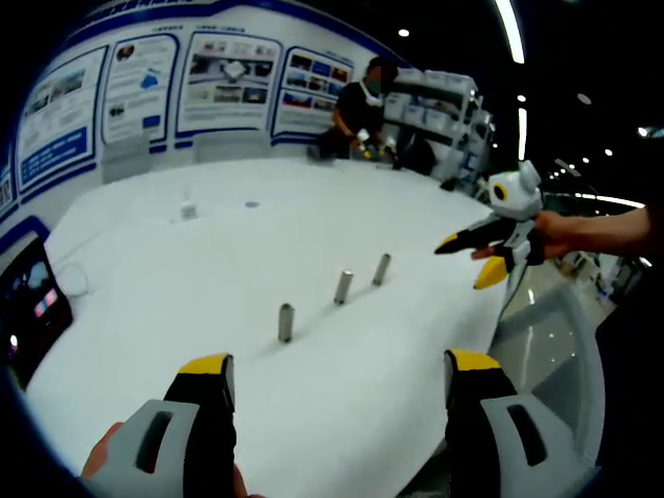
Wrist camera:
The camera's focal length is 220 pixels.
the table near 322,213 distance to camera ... 57cm
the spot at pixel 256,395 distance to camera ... 18cm
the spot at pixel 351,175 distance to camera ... 102cm
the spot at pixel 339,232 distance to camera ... 49cm
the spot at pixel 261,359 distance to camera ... 21cm
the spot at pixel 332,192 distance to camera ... 73cm
